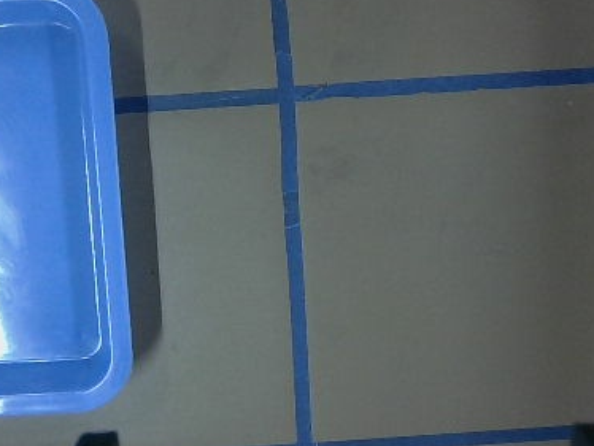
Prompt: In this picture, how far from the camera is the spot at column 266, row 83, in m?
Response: 0.459 m.

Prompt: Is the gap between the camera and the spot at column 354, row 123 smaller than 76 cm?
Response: Yes.

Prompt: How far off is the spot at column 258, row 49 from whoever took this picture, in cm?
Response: 45.5 cm.

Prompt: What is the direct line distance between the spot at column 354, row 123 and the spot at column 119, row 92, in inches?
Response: 5.9 in.

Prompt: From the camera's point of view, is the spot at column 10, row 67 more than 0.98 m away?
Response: No.

